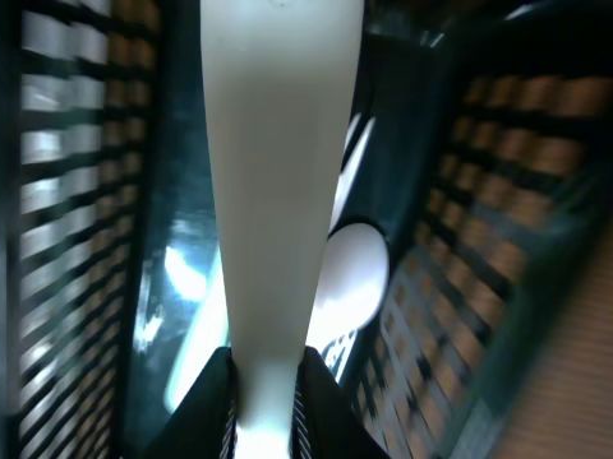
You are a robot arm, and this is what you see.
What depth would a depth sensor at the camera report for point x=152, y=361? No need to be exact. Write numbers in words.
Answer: seven inches
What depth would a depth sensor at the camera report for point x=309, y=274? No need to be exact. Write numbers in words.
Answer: three inches
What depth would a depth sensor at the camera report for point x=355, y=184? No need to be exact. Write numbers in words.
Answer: six inches
